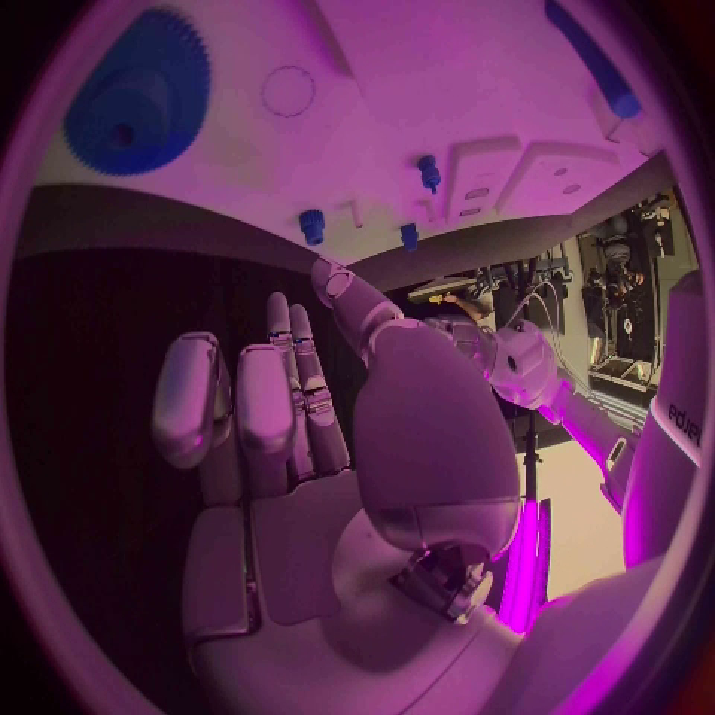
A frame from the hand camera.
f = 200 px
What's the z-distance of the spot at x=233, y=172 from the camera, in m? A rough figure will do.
0.09 m
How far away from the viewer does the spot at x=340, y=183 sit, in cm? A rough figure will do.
13 cm
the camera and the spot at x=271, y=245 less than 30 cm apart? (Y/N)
Y
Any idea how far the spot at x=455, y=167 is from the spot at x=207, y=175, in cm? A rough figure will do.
16 cm
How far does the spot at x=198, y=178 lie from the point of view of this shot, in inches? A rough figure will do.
3 in
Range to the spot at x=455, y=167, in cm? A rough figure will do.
11 cm
